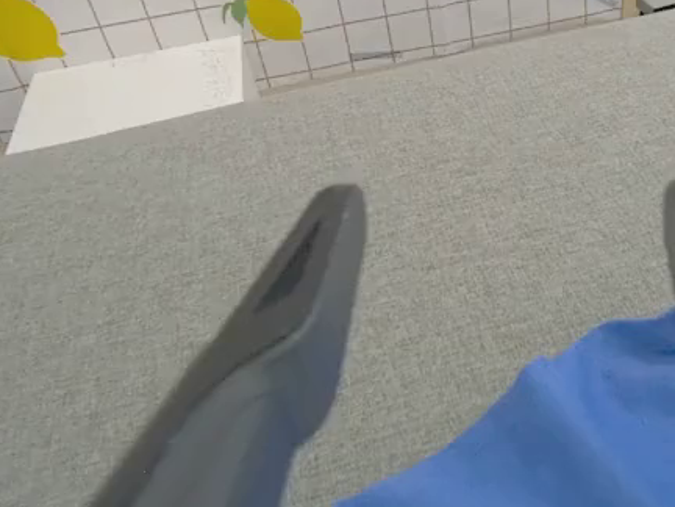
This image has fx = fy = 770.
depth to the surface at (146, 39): 0.83 meters
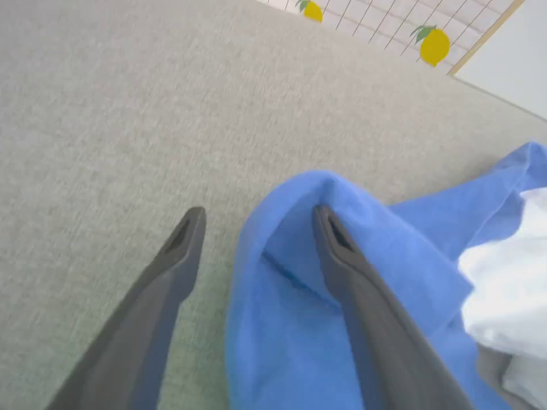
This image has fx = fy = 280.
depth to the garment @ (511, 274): 0.17 meters
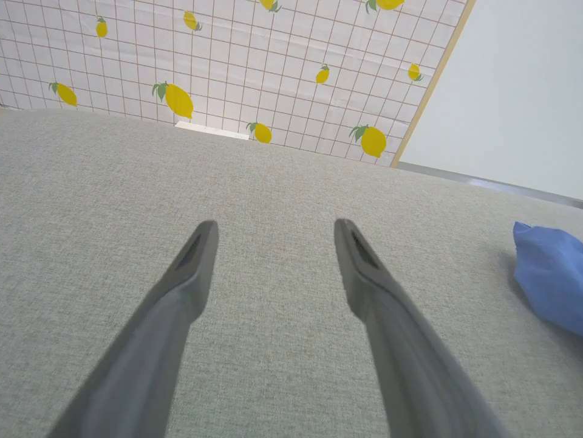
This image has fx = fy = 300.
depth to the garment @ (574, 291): 0.22 meters
